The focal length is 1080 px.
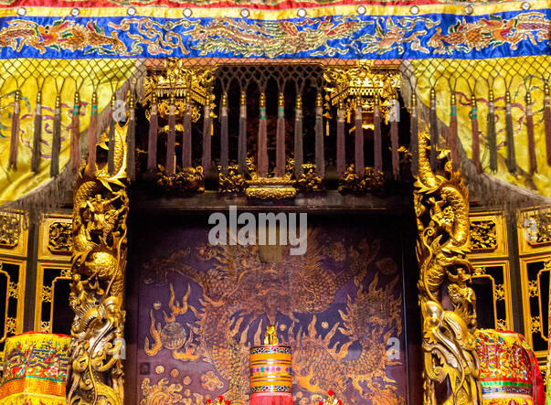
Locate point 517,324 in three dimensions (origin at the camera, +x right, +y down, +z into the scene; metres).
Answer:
(1.27, 0.64, 5.68)

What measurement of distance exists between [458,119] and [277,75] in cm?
95

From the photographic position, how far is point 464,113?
17.0 ft

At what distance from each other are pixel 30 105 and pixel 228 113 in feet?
3.78

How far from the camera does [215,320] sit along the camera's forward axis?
242 inches

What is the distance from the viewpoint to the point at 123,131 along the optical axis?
5.28 metres

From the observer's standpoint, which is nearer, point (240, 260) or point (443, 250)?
point (443, 250)

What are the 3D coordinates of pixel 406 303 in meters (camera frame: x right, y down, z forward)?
(0.74, 0.58, 6.14)

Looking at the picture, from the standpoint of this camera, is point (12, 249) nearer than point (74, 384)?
No

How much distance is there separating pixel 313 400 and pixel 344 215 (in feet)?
3.60

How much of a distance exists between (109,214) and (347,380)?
5.55 feet

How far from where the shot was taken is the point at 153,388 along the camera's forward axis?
5.97 m

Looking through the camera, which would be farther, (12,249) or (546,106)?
(12,249)

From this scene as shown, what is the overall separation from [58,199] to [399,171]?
6.56ft

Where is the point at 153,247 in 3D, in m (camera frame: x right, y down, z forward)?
(-0.72, 0.26, 6.30)

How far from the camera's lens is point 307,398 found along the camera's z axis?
596 centimetres

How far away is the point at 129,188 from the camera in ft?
20.0

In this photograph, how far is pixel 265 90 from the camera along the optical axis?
5648 millimetres

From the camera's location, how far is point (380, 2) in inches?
211

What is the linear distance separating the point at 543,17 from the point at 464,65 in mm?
448

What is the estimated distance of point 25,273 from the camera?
6.05m
